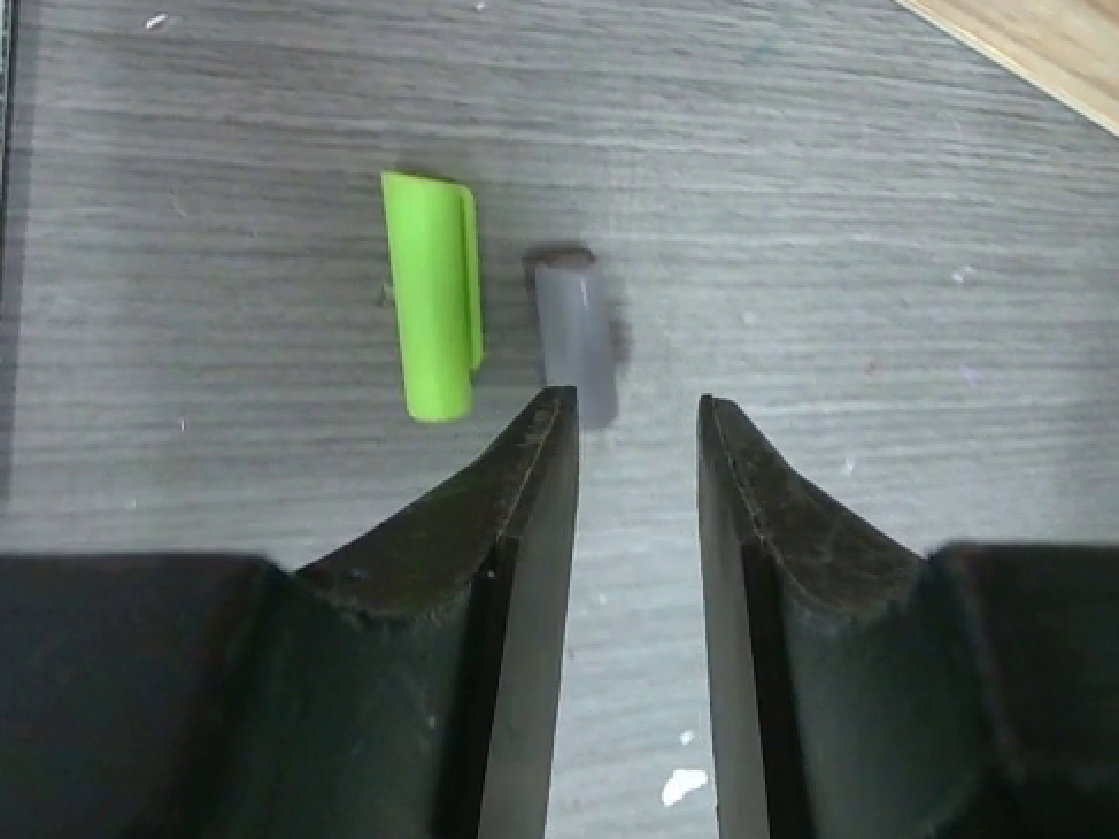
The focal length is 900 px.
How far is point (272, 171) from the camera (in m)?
0.142
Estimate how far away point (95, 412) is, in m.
0.143
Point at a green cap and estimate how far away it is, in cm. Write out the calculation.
Pixel: (428, 212)
Endpoints: (426, 178), (453, 420)
Apparent size = sqrt((453 - 426)^2 + (420 - 178)^2) = 244 px
Physical size ≈ 4.1 cm
Distance = focal length * physical size / apparent size = 900 * 4.1 / 244 = 15.1 cm
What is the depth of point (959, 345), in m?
0.196
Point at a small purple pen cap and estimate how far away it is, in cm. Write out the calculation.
Pixel: (570, 299)
Endpoints: (543, 343), (611, 335)
Apparent size = sqrt((611 - 543)^2 + (343 - 335)^2) = 68 px
Physical size ≈ 1.2 cm
Distance = focal length * physical size / apparent size = 900 * 1.2 / 68 = 15.9 cm
